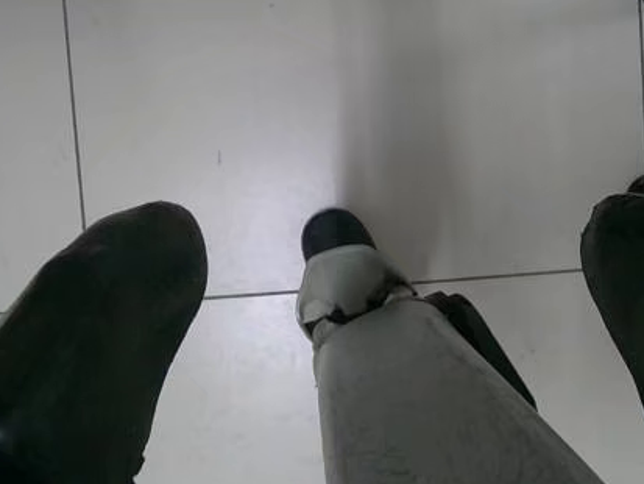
The distance from the camera to the spot at (198, 272) is 10.1 centimetres.
The distance from the camera to the spot at (239, 233) is 63.4 centimetres.
The distance from the camera to the spot at (228, 136) is 62.3 centimetres.
The distance from the camera to the spot at (516, 478) is 13.2 centimetres.
The distance from the camera to the spot at (117, 230) is 8.7 centimetres.
The distance from the camera to the spot at (527, 459) is 13.7 centimetres.
